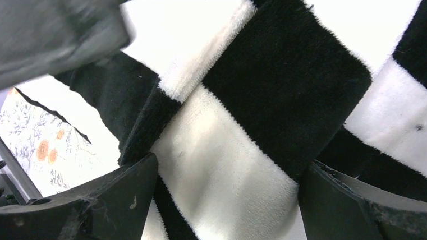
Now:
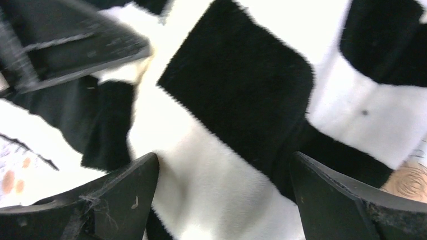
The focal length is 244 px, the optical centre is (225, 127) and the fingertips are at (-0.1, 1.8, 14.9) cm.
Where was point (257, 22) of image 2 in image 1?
[323, 24]
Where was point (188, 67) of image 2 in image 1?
[241, 69]
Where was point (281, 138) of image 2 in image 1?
[320, 148]
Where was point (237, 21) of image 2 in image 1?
[300, 21]
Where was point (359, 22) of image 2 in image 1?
out of view
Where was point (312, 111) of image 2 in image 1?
[357, 120]
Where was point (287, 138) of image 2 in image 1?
[325, 148]
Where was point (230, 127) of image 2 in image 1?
[273, 136]
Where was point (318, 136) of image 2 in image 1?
[361, 147]
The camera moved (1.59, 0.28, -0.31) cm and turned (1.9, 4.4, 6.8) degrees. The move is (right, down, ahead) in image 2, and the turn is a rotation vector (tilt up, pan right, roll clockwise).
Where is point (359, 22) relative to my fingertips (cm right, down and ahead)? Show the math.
In image 1: out of view, so can't triangulate
Depth ≈ 15.3 cm
Right of the camera ≈ 8.6 cm
Down from the camera ≈ -6.7 cm
From the fingertips = (right, down, depth) - fingertips = (8.6, -6.7, 15.3) - (-0.1, 1.8, 14.9) = (8.7, -8.5, 0.4) cm
Between the fingers? no
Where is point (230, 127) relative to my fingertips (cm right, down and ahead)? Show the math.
In image 1: (273, 136)
Lens distortion: small
With the camera's turn undone = (273, 136) rotated by (-1.9, -4.4, -6.8) degrees = (255, 139)
Shift in x = 255 - 230 = 25 px
Pixels from centre = 255 - 225 = 30 px
Depth = (focal length × move right - pixels from centre × move ahead) / shift = (244 × 1.59 - 30 × (-0.31)) / 25 = (387.96 - (-9.3)) / 25 = 397.26 / 25 = 15.9 cm
Right of the camera = (x - centre x) × depth / focal length = (230 - 225) × 15.9 / 244 = 0.3 cm
Down from the camera = (y - centre y) × depth / focal length = (127 - 127) × 15.9 / 244 = 0.0 cm
From the fingertips = (right, down, depth) - fingertips = (0.3, 0.0, 15.9) - (-0.1, 1.8, 14.9) = (0.4, -1.8, 1.0) cm
Between the fingers? no
